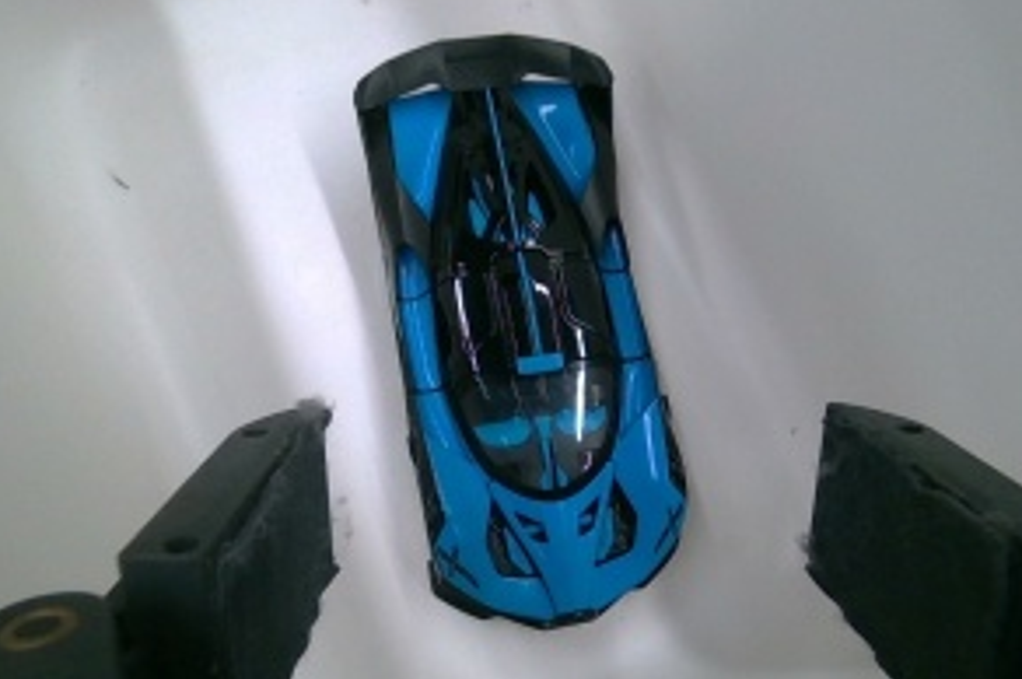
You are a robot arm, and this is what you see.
What is the maximum extent of the blue toy car? Answer in a sentence. The longest side of the blue toy car is approximately 15.2 cm.
Estimate depth: the blue toy car. Answer in a sentence. Seen from the camera, the blue toy car lies at a depth of 18.9 cm.
How much is the width of the blue toy car? Answer in a sentence. Edge to edge, the blue toy car spans 6.2 cm.
